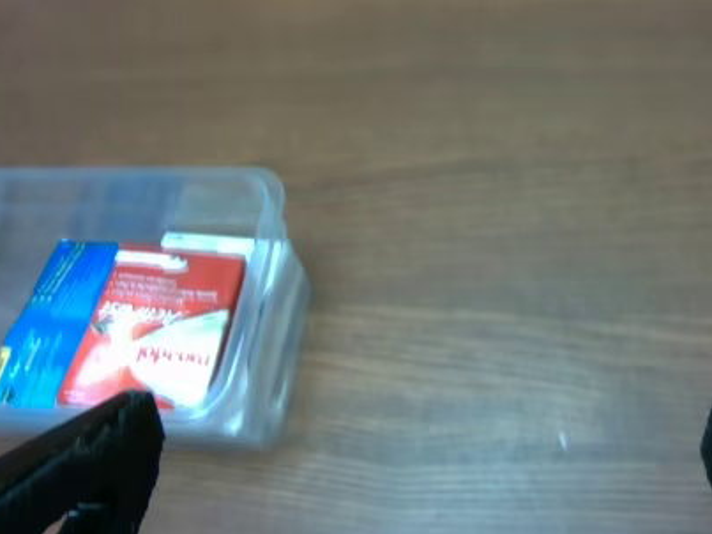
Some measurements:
How far must the jaws travel forward to reach the level of the red packet at (152, 342), in centimetres? Roughly is fine. Number only.

16

What's the lateral misalignment of the red packet at (152, 342) relative to the jaws, in centimetres? Roughly is fine.

left by 14

